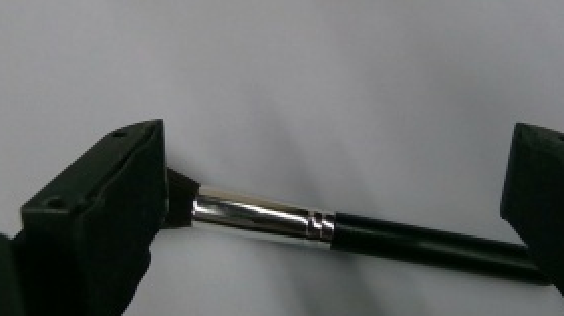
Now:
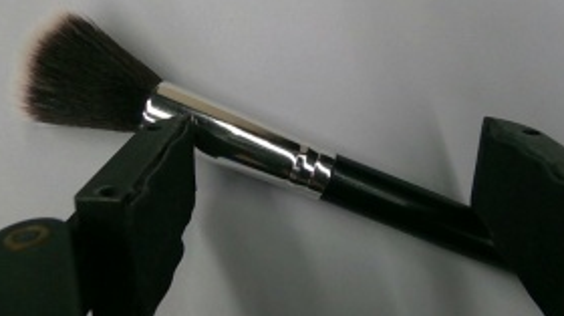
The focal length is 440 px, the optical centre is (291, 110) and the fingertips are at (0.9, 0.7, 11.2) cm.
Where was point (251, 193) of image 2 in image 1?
[280, 258]
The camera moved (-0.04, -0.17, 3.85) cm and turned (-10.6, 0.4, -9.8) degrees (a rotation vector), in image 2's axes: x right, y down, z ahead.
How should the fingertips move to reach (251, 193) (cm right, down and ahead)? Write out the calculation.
Same point in image 1: (280, 258)
Lens distortion: small
With the camera's turn undone = (280, 258) rotated by (10.6, -0.4, 9.8) degrees = (260, 168)
Shift in y = 168 - 193 = -25 px
Pixels from centre = 168 - 110 = 58 px
Depth = (focal length * move down - pixels from centre * move ahead) / shift = (440 * (-0.17) - 58 * 3.85) / (-25) = (-74.8 - 223.3) / (-25) = -298.1 / (-25) = 11.9 cm
Right of the camera = (x - centre x) * depth / focal length = (251 - 291) * 11.9 / 440 = -1.1 cm
Down from the camera = (y - centre y) * depth / focal length = (193 - 110) * 11.9 / 440 = 2.2 cm
Offset = (right, down, depth) - fingertips = (-1.1, 2.2, 11.9) - (0.9, 0.7, 11.2) = (-2.0, 1.5, 0.7) cm
If I closed now, would that point be between the fingertips? maybe
